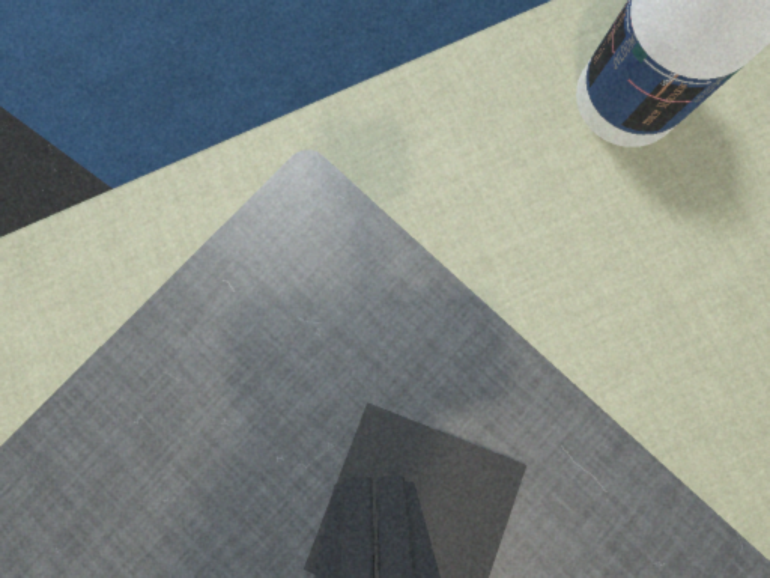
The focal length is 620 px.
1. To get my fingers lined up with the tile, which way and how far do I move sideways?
About 33 mm to the right.
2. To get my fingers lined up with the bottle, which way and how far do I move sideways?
About 114 mm to the right.
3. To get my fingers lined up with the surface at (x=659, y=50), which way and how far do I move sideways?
About 110 mm to the right.
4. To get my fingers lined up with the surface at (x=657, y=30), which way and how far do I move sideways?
About 106 mm to the right.
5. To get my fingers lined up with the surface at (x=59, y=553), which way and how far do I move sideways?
About 139 mm to the left.
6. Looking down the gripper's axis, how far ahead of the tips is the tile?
Around 141 mm to go.
